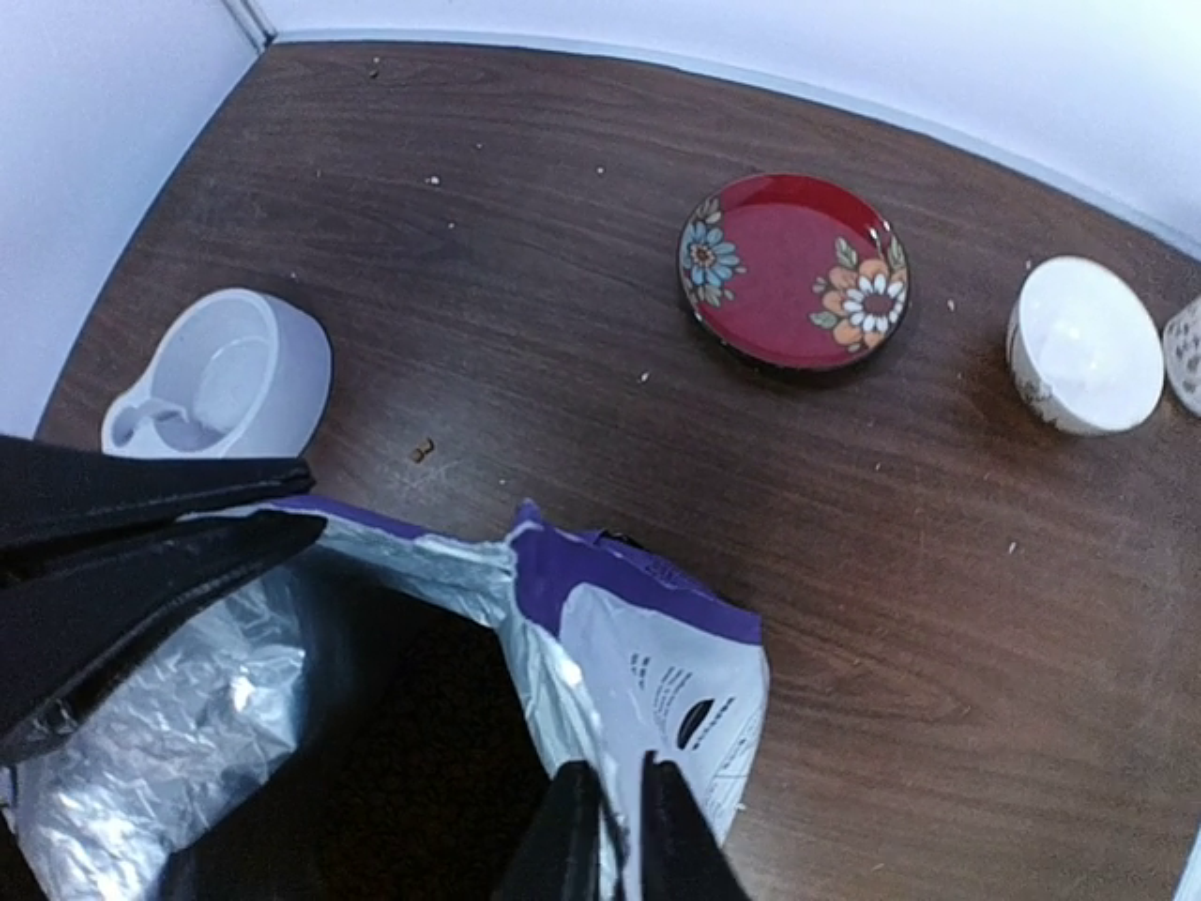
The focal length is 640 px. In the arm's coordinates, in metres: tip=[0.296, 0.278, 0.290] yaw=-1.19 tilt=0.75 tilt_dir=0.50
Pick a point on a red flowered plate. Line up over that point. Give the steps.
Red flowered plate: at (794, 271)
Going straight down, the gripper lands at: (673, 689)
Gap right in the picture ≈ 0.096 m
Gap up in the picture ≈ 0.266 m
Picture right, in the arm's axes = (cos(yaw), sin(yaw)) = (cos(-1.19), sin(-1.19)) = (0.372, -0.928)
Picture up, in the arm's axes = (-sin(yaw), cos(yaw)) = (0.928, 0.372)
Move = gap right × picture right + gap up × picture up = 0.096 × (0.372, -0.928) + 0.266 × (0.928, 0.372) = (0.283, 0.010) m
New position = tip + move = (0.296, 0.278) + (0.283, 0.010) = (0.579, 0.288) m
Length of the move = √(0.283² + 0.010²) = 0.283 m
Already lined up (within 0.02 m)? 0.283 ≥ 0.02, so no
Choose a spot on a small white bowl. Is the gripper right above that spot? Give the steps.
Small white bowl: at (1081, 342)
Going straight down, the gripper lands at: (673, 689)
Gap right in the picture ≈ 0.298 m
Gap up in the picture ≈ 0.198 m
Picture right, in the arm's axes = (cos(yaw), sin(yaw)) = (cos(-1.19), sin(-1.19)) = (0.372, -0.928)
Picture up, in the arm's axes = (-sin(yaw), cos(yaw)) = (0.928, 0.372)
Move = gap right × picture right + gap up × picture up = 0.298 × (0.372, -0.928) + 0.198 × (0.928, 0.372) = (0.295, -0.203) m
New position = tip + move = (0.296, 0.278) + (0.295, -0.203) = (0.591, 0.075) m
Length of the move = √(0.295² + (-0.203)²) = 0.358 m
Lined up (within 0.02 m)? 0.358 ≥ 0.02, so no
